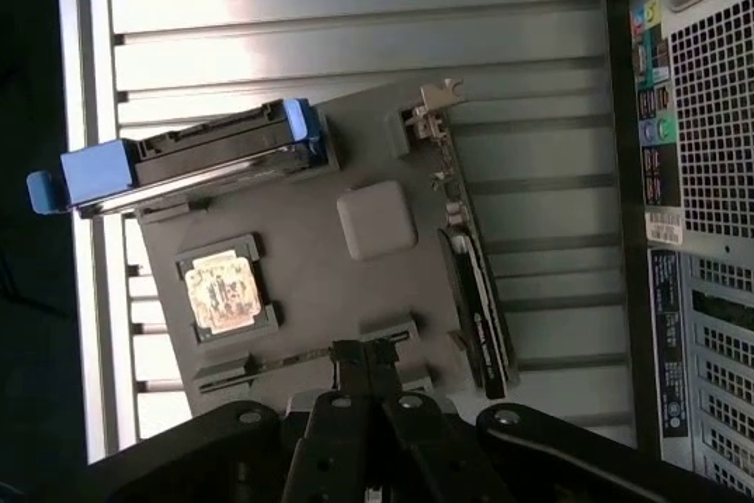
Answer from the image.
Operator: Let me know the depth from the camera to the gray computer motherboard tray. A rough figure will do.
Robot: 363mm
